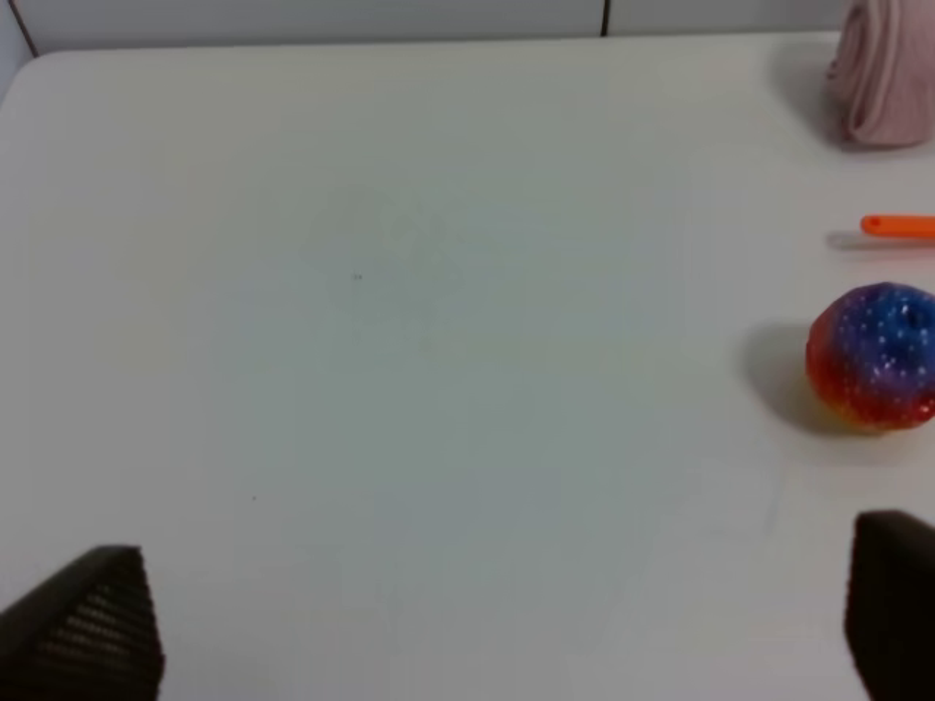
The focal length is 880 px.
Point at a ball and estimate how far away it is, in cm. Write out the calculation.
Location: (874, 355)
Edge pixels: (870, 285), (870, 428)
Apparent size = 428 − 285 = 143 px
Actual size ≈ 6.7 cm
Distance = focal length × actual size ÷ apparent size = 880 × 6.7 ÷ 143 = 41.2 cm
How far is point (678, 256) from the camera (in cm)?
50.4
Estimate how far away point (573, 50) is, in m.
0.62
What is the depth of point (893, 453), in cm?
42.7
